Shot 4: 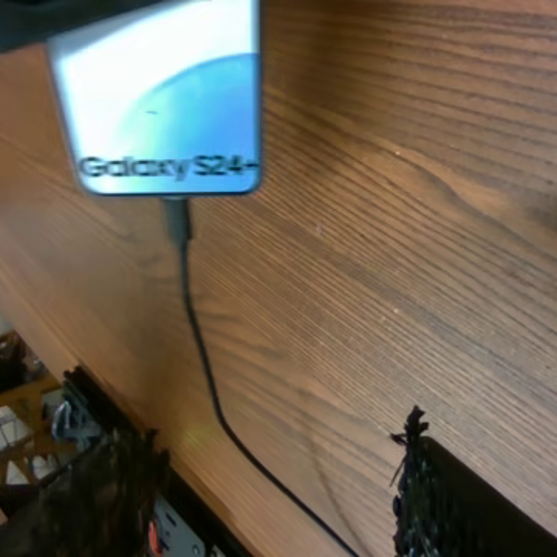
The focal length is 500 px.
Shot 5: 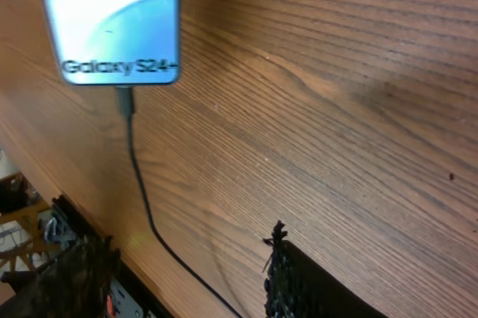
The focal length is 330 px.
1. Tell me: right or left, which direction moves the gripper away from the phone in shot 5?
right
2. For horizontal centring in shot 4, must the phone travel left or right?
right
